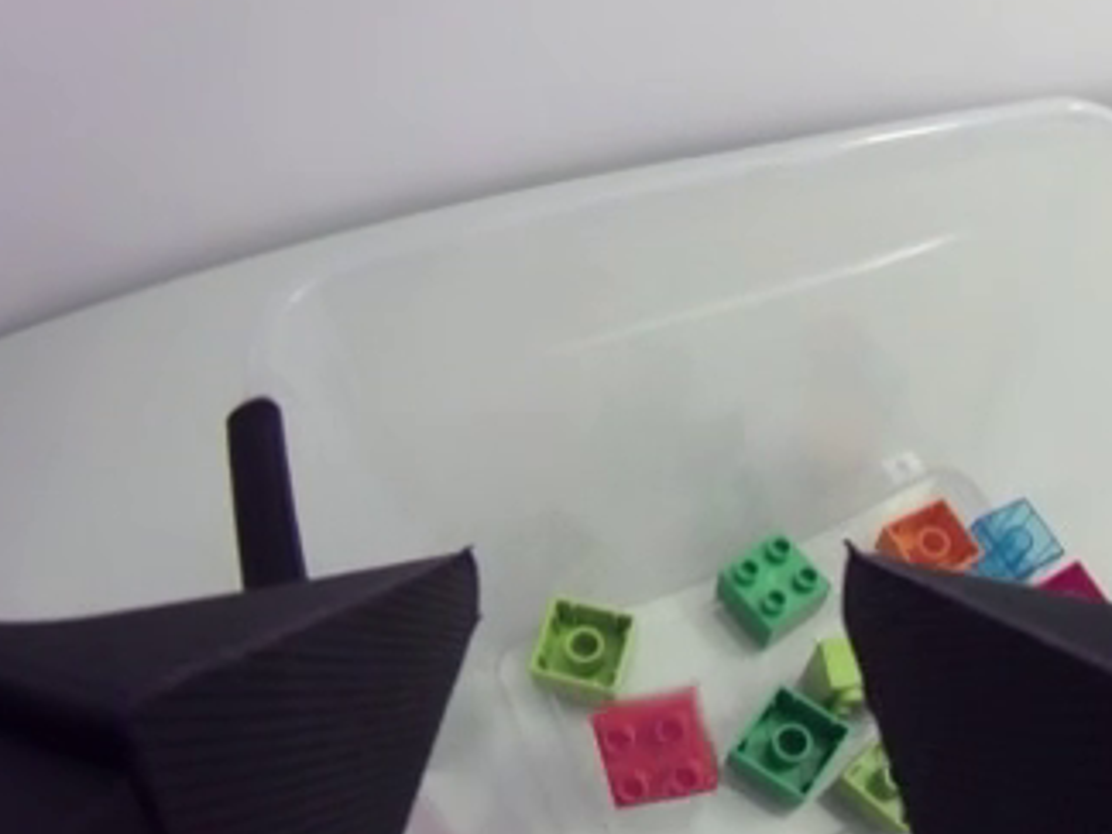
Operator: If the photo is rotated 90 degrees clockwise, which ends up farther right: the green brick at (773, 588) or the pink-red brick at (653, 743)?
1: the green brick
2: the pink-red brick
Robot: 1
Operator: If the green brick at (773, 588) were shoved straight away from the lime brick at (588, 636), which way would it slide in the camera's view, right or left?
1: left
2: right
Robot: 2
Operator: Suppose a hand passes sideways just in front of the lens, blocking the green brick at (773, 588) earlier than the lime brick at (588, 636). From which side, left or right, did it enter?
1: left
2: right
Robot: 2
